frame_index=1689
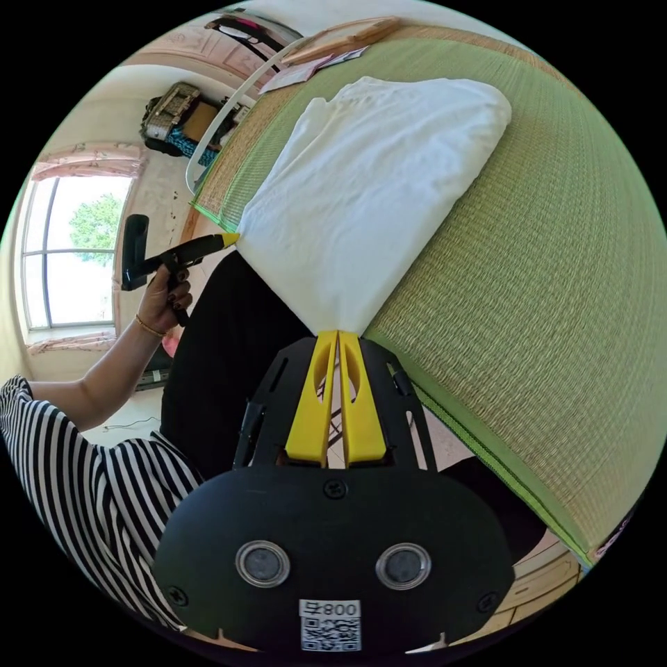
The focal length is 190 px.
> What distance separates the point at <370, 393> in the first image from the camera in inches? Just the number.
3.2
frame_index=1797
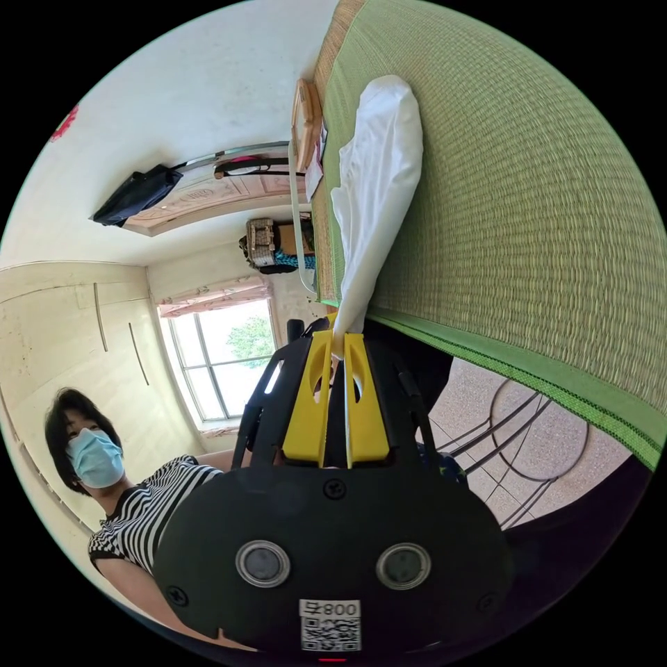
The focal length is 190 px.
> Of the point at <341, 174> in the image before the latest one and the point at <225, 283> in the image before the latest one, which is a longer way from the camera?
point at <225, 283> in the image before the latest one
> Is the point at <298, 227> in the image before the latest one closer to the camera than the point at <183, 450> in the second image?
Yes
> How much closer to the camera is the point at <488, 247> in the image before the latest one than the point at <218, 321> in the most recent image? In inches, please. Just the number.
112.8
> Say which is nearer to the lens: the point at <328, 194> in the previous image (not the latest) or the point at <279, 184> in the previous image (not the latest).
point at <328, 194> in the previous image (not the latest)
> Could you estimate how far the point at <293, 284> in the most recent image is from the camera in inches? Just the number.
114.2
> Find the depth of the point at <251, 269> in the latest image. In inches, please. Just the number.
107.4
